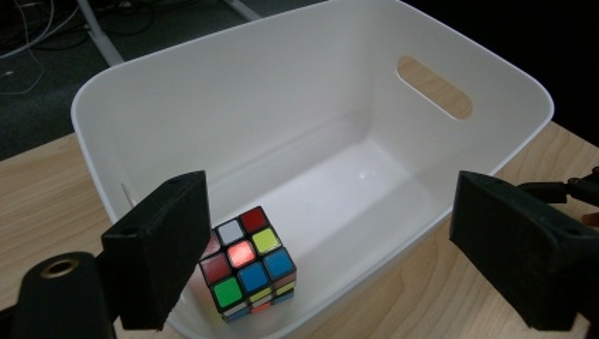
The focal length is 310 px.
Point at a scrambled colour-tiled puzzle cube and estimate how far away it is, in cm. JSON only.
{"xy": [246, 262], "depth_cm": 20.6}
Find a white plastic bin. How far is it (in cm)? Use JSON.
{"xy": [276, 103], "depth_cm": 29.2}
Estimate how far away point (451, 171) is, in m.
0.288
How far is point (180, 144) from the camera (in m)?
0.248
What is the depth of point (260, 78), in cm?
26.0
